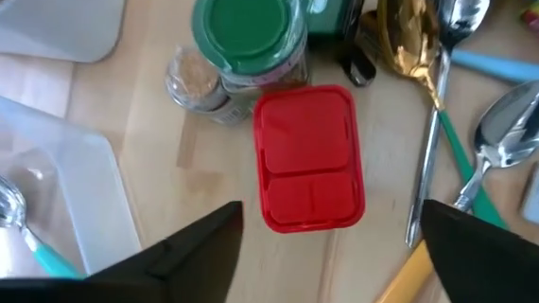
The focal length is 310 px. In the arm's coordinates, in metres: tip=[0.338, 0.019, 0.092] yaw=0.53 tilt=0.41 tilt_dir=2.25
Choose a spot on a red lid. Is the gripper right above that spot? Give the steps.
Red lid: at (305, 124)
Where the gripper would land: (332, 205)
Offset right in the image ~ -0.012 m
Offset up in the image ~ 0.036 m
Image right, in the arm's axes = (cos(yaw), sin(yaw)) = (cos(0.53), sin(0.53)) = (0.863, 0.506)
Image up, in the arm's axes = (-sin(yaw), cos(yaw)) = (-0.506, 0.863)
Move = offset right * image right + offset up * image up = -0.012 * (0.863, 0.506) + 0.036 * (-0.506, 0.863) = (-0.029, 0.025) m
Target = tip + move = (0.338, 0.019) + (-0.029, 0.025) = (0.309, 0.044) m
Length of the move = sqrt((-0.029)**2 + 0.025**2) = 0.038 m
Lined up (within 0.02 m)? 0.038 >= 0.02, so no
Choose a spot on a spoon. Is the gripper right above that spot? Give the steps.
Spoon: at (58, 266)
Where the gripper would land: (332, 205)
Offset right in the image ~ -0.189 m
Offset up in the image ~ -0.049 m
Image right, in the arm's axes = (cos(yaw), sin(yaw)) = (cos(0.53), sin(0.53)) = (0.863, 0.506)
Image up, in the arm's axes = (-sin(yaw), cos(yaw)) = (-0.506, 0.863)
Move = offset right * image right + offset up * image up = -0.189 * (0.863, 0.506) + (-0.049) * (-0.506, 0.863) = (-0.138, -0.138) m
Target = tip + move = (0.338, 0.019) + (-0.138, -0.138) = (0.200, -0.119) m
Length of the move = sqrt((-0.138)**2 + (-0.138)**2) = 0.195 m
Lined up (within 0.02 m)? 0.195 >= 0.02, so no
